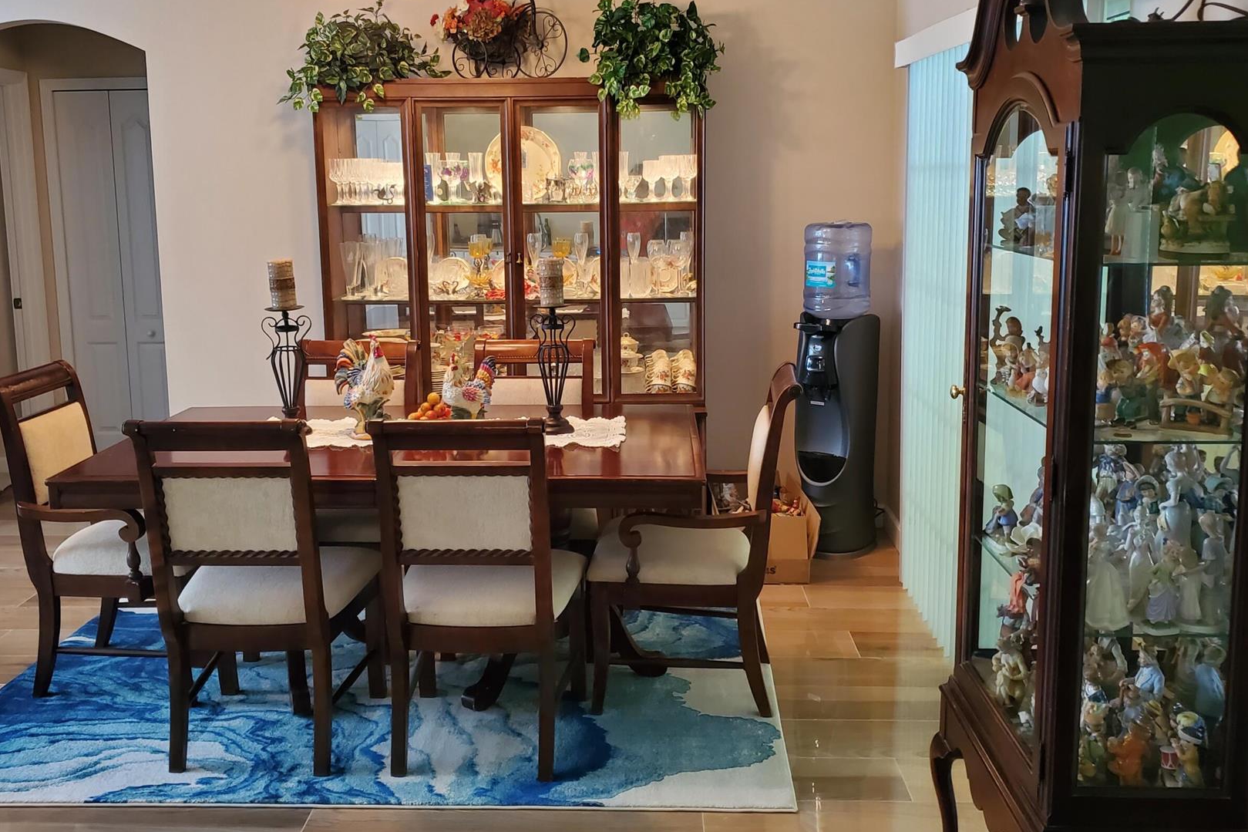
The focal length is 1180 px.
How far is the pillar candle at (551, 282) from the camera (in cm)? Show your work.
Endpoints: (550, 257), (550, 308)
Actual size ~ 16.0 cm
Apparent size = 308 - 257 = 51 px
Distance from the camera = focal length * actual size / apparent size = 1180 * 16.0 / 51 = 370.2 cm
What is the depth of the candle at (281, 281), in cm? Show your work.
Endpoints: (282, 259), (284, 311)
Actual size ~ 16.5 cm
Apparent size = sqrt((284 - 282)**2 + (311 - 259)**2) = 52 px
Distance from the camera = focal length * actual size / apparent size = 1180 * 16.5 / 52 = 374.4 cm
